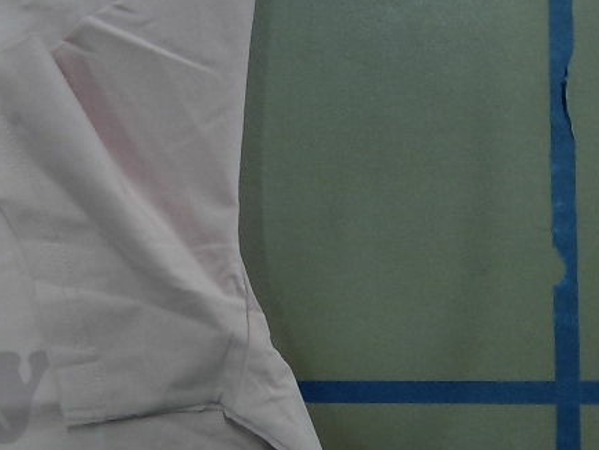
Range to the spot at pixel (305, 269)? Approximately 28.3 cm
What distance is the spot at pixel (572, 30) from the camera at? Approximately 27.9 cm
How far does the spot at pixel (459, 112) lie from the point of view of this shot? Approximately 28.0 cm
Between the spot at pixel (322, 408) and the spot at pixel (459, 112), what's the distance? Approximately 14.2 cm
